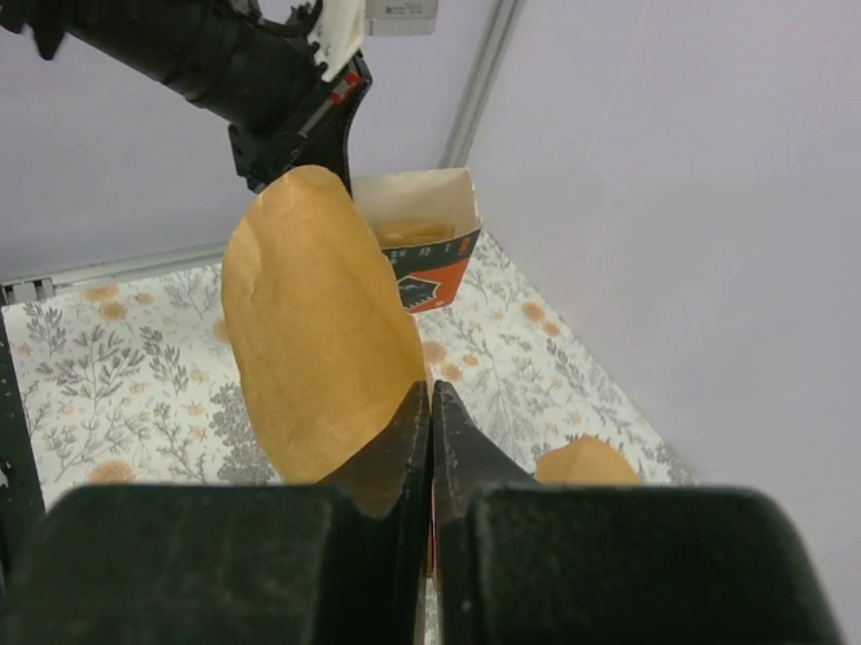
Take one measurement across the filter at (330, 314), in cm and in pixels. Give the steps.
Physical size ≈ 5.0 cm
Endpoints: (234, 354), (396, 287)
Size in the image = √((396 - 234)² + (354 - 287)²) = 175 px
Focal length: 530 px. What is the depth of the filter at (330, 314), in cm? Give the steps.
Depth = focal length · physical size / size in the image = 530 · 5.0 / 175 = 15.1 cm
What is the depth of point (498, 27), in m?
0.761
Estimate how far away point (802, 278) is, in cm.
54.9
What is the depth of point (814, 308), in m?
0.547
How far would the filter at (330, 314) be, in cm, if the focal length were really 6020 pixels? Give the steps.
Depth = focal length · physical size / size in the image = 6020 · 5.0 / 175 = 172.0 cm
